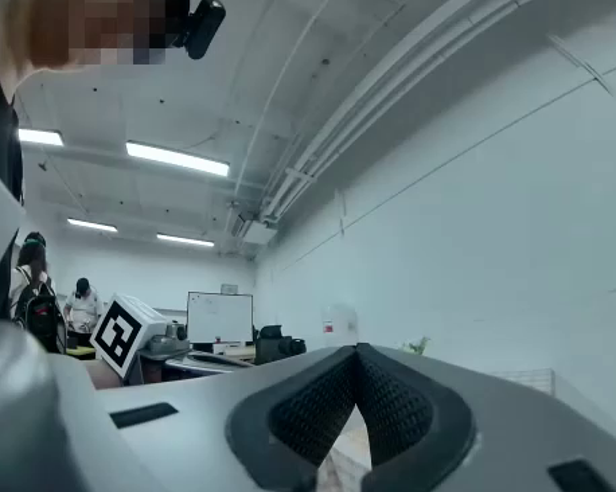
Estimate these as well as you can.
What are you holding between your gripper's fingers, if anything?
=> nothing visible
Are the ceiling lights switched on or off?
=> switched on
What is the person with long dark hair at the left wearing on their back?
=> There is a dark backpack on that person's back.
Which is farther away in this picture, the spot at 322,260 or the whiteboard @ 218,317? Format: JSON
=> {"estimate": "whiteboard @ 218,317"}
